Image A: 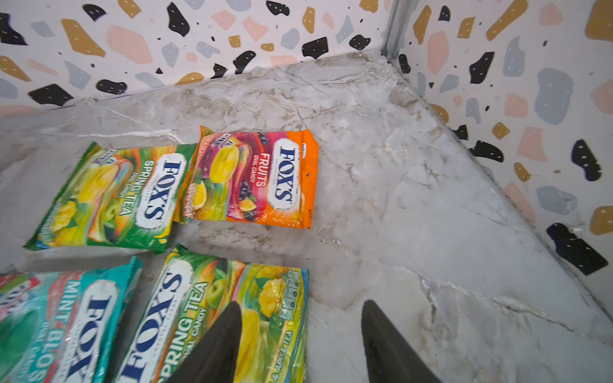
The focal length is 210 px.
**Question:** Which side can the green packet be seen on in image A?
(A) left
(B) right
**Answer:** (A)

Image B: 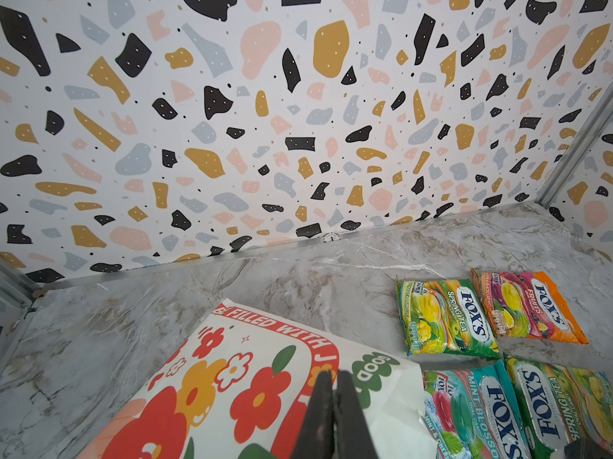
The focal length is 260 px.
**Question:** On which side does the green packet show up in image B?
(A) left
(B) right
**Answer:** (B)

